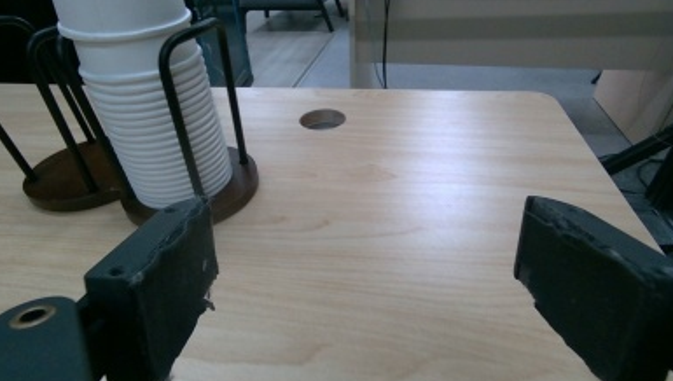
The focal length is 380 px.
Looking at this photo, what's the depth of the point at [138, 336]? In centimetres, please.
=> 6 cm.
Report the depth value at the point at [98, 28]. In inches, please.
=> 8 in.
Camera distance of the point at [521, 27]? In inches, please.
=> 53 in.
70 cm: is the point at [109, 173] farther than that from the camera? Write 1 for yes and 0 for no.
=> 0
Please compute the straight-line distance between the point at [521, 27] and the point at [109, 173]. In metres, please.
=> 1.45 m.
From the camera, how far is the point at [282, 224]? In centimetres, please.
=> 28 cm.
